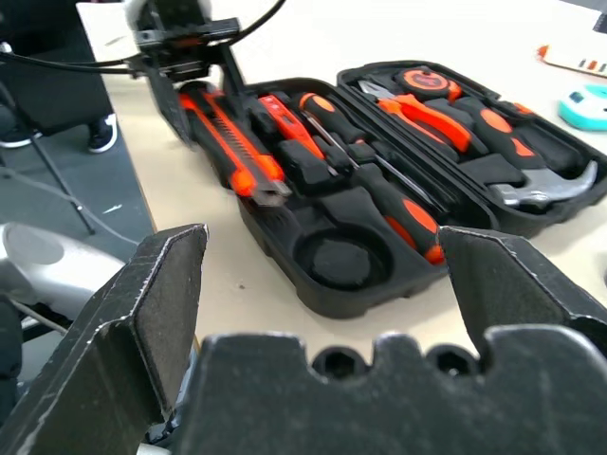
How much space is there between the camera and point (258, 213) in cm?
23.4

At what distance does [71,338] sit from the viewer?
0.056m

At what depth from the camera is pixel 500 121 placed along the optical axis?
0.327m

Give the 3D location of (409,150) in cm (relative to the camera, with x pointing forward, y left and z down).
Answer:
(28.9, -8.5, -5.6)

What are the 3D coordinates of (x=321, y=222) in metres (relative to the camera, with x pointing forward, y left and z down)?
(0.239, -0.015, 0.000)

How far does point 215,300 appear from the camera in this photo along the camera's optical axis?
0.217 m

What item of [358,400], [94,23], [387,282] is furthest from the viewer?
[94,23]

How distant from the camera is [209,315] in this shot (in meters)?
0.210

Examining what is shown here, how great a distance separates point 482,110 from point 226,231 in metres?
0.258

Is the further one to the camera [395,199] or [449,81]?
[449,81]

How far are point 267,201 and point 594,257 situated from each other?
8.84 inches

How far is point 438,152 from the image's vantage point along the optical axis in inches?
11.32

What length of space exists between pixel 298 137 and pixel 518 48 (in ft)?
1.520

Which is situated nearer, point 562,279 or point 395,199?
point 562,279

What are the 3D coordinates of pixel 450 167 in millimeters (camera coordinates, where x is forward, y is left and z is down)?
(274, -111, -40)

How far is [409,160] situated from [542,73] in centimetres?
35.0

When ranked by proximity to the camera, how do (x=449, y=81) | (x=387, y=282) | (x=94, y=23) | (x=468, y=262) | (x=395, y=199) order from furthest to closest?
(x=94, y=23)
(x=449, y=81)
(x=395, y=199)
(x=387, y=282)
(x=468, y=262)

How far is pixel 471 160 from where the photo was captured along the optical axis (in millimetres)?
291

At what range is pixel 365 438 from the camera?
0.130 ft

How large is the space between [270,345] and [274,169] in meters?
0.190

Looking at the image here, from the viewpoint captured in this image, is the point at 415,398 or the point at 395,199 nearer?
the point at 415,398

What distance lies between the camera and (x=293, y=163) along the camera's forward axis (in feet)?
0.910

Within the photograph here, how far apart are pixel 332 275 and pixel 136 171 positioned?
18.8 cm
